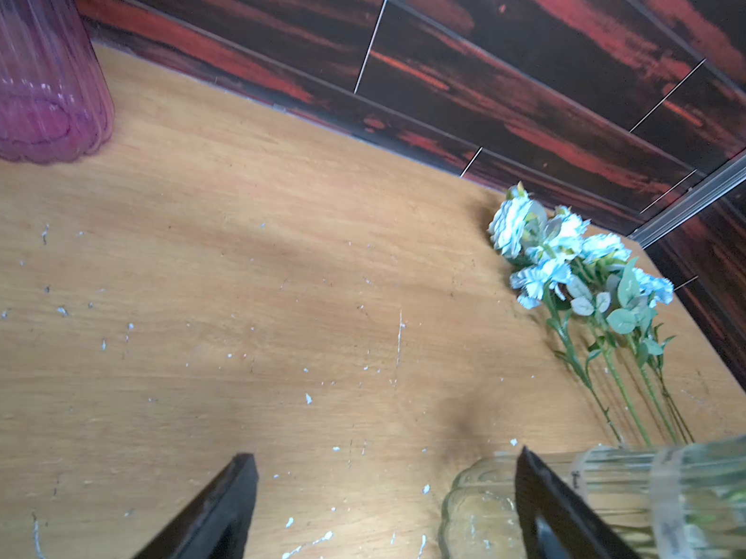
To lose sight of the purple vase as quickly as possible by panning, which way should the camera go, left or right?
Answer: right
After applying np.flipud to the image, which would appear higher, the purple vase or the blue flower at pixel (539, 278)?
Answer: the blue flower
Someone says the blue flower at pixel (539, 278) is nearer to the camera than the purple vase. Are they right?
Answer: no
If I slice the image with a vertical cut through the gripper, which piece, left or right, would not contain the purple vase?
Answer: right
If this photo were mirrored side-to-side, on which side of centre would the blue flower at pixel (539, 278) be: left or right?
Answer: left
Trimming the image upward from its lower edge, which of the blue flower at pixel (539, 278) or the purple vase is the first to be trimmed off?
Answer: the blue flower
